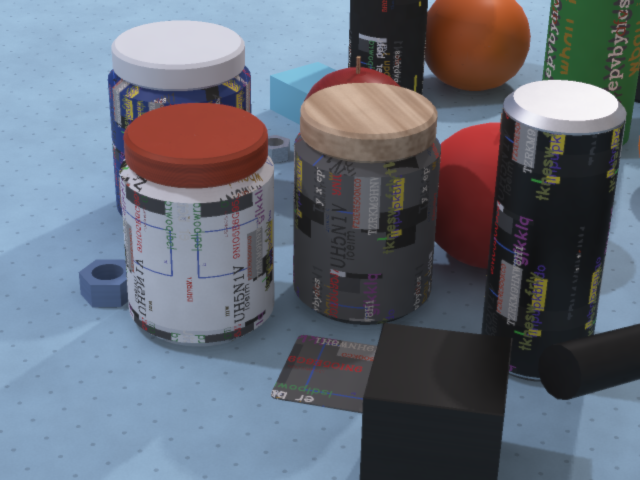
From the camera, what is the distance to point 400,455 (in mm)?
496

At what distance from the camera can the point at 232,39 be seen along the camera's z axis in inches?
27.09

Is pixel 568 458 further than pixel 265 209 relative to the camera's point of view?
No

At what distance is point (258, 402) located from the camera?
1.879ft

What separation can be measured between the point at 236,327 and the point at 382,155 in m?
0.11

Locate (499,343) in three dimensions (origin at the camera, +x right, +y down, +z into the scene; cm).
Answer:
(7.5, 4.3, 52.0)

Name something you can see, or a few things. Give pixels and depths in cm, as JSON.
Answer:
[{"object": "jar", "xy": [198, 223], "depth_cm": 57.1}, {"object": "can", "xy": [551, 216], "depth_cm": 54.4}]

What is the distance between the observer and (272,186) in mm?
596

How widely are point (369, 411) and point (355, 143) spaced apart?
14.4 centimetres

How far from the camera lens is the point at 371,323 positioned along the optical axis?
0.63 meters

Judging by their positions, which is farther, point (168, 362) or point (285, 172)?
point (285, 172)

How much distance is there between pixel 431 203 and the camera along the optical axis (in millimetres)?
611

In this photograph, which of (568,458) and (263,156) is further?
(263,156)

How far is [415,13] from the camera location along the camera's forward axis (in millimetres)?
837

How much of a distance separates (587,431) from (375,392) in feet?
0.40

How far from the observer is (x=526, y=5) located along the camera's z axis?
1.07 metres

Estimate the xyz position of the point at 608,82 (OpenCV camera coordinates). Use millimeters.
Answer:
(179, -98, 779)

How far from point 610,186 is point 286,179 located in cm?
27.0
